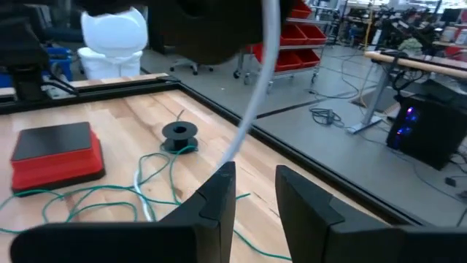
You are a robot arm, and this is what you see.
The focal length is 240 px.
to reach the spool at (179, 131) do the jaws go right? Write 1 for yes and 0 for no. 0
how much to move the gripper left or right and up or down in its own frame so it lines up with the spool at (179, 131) The gripper should go 12.1 cm to the left and 10.5 cm down.
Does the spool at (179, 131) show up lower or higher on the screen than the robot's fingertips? In the frame, the spool at (179, 131) appears higher than the robot's fingertips.
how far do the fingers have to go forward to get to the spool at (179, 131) I'd say 34.0 cm.
